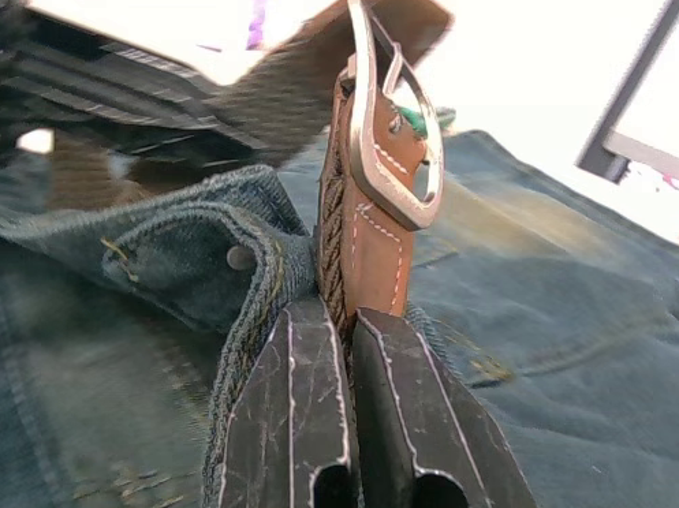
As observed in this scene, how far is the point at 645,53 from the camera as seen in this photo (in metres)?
0.70

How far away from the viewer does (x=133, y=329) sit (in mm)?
178

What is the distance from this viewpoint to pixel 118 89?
13.8 cm

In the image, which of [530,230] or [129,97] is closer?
[129,97]

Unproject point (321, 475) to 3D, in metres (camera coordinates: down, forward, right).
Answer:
(0.024, 0.057, -0.002)

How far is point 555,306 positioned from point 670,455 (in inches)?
3.49

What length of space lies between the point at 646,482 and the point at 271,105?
180 mm

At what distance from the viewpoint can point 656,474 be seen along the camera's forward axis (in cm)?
19.6

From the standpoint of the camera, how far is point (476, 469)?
0.06 metres

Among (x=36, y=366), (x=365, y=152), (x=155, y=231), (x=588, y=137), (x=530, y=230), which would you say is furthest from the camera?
(x=588, y=137)

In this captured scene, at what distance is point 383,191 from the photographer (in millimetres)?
107

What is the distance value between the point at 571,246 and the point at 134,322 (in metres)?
0.29

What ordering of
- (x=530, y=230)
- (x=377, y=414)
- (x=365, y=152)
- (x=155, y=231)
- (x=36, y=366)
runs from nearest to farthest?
(x=377, y=414), (x=365, y=152), (x=155, y=231), (x=36, y=366), (x=530, y=230)

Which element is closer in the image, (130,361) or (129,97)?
(129,97)

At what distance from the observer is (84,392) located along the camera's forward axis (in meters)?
0.15

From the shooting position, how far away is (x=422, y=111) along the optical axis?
12.9cm

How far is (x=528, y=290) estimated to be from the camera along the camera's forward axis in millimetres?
289

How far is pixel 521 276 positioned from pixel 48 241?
237mm

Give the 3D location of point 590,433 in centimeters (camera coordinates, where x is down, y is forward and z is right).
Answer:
(6.7, 20.5, 9.4)

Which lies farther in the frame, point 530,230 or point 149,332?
point 530,230

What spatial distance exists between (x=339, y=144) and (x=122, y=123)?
0.07 metres

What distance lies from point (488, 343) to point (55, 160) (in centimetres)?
18.5

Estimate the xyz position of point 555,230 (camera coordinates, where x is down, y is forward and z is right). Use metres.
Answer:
(-0.016, 0.382, 0.149)
